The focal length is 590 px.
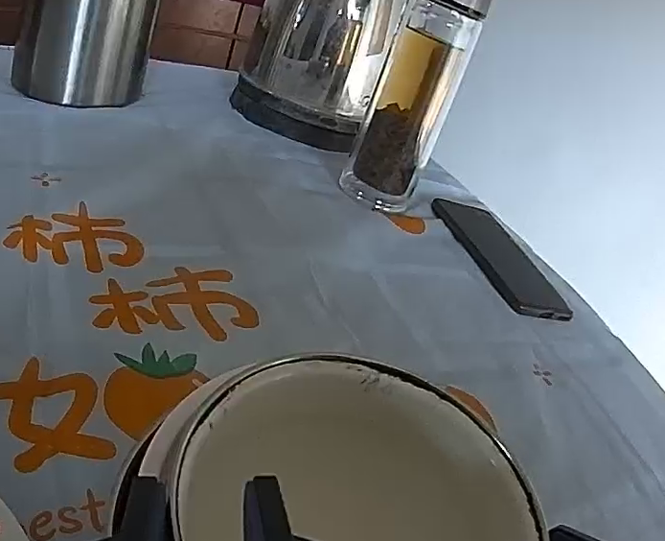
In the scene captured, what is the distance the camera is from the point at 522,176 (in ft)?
6.495

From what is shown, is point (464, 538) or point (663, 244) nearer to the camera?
point (464, 538)

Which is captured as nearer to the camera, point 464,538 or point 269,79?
point 464,538

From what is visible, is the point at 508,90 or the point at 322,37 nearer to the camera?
the point at 322,37

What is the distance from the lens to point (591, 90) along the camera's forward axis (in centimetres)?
171.2

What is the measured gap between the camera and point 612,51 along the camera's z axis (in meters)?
1.626

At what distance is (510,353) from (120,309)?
25.5cm

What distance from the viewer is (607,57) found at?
164.4 cm

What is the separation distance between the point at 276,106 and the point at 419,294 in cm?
27.6

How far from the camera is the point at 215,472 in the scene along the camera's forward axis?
0.137 meters

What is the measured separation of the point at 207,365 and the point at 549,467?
0.642ft

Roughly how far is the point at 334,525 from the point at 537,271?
0.417m

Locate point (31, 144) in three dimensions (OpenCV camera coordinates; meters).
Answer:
(-0.217, -0.100, 0.390)

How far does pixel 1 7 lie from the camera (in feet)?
5.618

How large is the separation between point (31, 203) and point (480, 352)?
0.296 meters

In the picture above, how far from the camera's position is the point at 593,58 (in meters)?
1.696

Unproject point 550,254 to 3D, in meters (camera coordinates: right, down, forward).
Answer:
(0.726, -0.066, 1.863)

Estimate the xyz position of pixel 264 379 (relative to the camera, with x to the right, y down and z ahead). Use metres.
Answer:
(-0.018, 0.030, 0.159)

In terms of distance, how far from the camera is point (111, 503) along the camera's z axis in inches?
7.28

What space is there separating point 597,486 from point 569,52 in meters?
1.831

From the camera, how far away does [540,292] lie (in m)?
0.480

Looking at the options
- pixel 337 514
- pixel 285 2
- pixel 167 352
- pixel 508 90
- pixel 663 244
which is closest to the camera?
pixel 337 514

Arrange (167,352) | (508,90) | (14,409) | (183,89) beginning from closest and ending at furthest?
(14,409) < (167,352) < (183,89) < (508,90)
